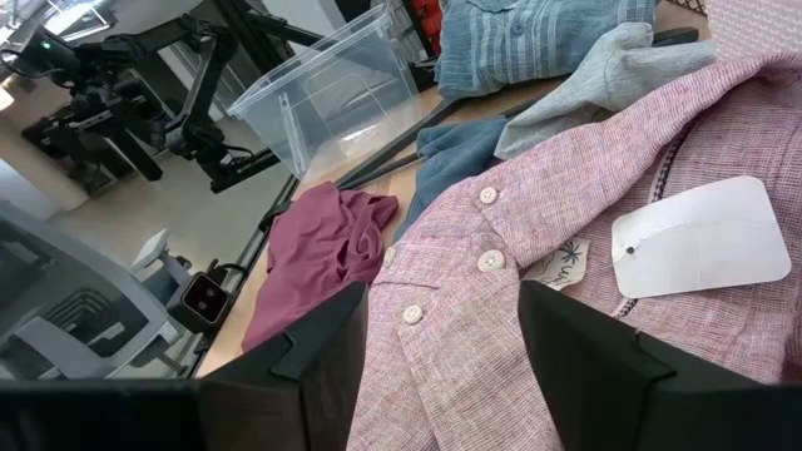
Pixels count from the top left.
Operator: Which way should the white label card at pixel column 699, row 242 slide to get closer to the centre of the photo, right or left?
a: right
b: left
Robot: b: left
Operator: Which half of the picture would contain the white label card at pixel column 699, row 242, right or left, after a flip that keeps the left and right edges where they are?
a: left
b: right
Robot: b: right
